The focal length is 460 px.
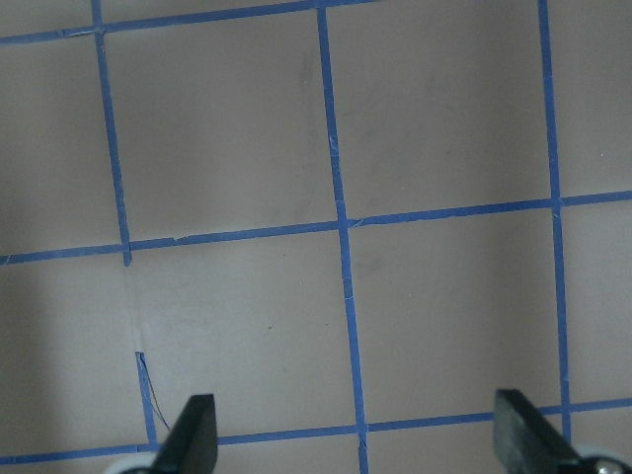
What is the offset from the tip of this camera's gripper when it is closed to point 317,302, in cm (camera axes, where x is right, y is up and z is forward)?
(-1.2, -1.7, 36.4)

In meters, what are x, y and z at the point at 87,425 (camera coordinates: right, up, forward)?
(-0.273, -0.222, 0.541)

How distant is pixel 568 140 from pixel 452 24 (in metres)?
0.18

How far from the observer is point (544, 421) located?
0.402 feet

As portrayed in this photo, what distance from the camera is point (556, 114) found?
501 mm

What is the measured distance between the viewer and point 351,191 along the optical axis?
511 millimetres

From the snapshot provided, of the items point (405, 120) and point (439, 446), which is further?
point (439, 446)

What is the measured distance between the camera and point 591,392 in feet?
1.74

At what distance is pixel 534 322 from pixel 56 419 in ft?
1.87

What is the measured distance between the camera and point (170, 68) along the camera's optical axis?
50.1 cm

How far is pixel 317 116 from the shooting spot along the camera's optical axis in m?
0.50

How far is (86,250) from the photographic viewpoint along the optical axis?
0.52 metres

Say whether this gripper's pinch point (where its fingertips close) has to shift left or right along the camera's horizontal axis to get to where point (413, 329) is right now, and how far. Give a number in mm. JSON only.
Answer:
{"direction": "right", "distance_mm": 97}

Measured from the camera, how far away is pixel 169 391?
536 millimetres

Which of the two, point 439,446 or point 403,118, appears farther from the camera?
point 439,446

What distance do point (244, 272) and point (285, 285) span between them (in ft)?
0.16

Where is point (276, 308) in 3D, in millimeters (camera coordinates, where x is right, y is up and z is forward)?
(-48, -82, 525)

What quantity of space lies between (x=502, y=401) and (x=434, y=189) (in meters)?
0.39

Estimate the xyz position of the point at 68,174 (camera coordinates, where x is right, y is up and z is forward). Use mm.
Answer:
(-279, 70, 513)

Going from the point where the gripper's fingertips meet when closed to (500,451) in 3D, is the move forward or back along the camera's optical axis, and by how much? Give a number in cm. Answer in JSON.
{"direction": "back", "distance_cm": 2.0}

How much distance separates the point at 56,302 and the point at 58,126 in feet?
0.65

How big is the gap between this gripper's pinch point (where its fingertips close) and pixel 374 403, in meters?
0.40

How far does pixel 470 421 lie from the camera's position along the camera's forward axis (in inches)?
21.06

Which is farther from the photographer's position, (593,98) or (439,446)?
(439,446)

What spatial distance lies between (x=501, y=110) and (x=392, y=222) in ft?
0.56
